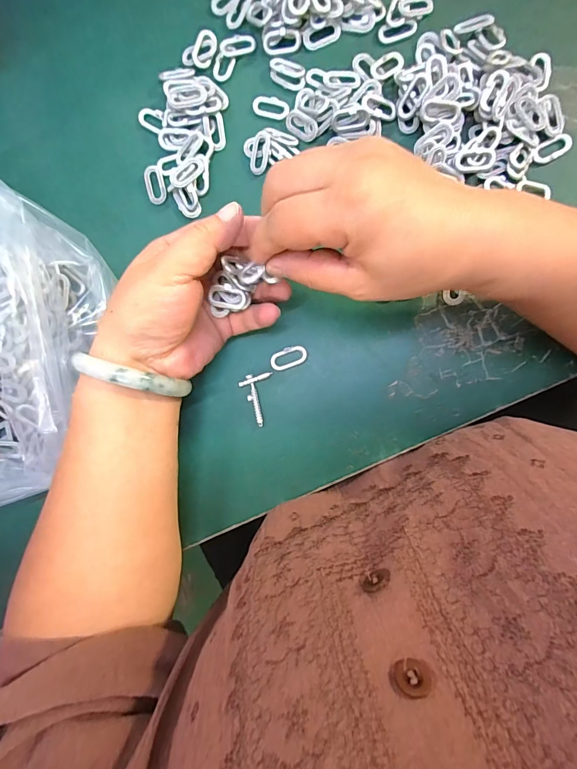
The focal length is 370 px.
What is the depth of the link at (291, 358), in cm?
26.4
